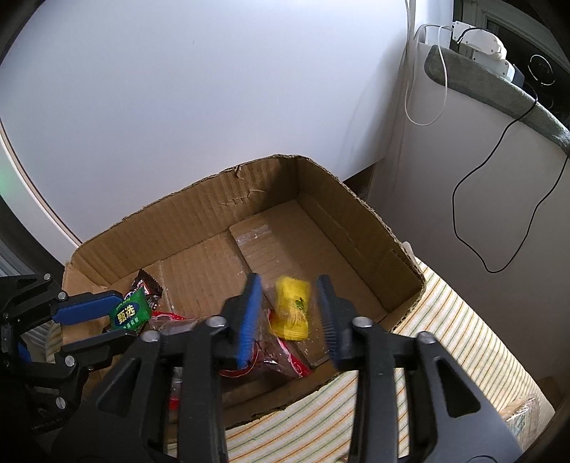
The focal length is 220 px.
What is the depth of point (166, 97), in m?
0.159
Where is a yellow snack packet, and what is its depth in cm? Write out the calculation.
Pixel: (292, 310)
Edge pixels: (273, 307), (308, 309)
Span in pixels = √((308 − 273)² + (309 − 307)²) = 35 px
Physical span ≈ 2.5 cm
Distance = focal length × physical span / span in pixels = 220 × 2.5 / 35 = 15.7 cm
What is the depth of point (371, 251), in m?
0.155
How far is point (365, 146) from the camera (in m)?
0.415
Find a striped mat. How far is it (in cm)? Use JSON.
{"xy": [445, 338], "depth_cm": 13.2}
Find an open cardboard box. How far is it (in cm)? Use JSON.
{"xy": [214, 178], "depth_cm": 18.1}
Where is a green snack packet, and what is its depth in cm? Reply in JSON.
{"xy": [130, 313], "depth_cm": 9.7}
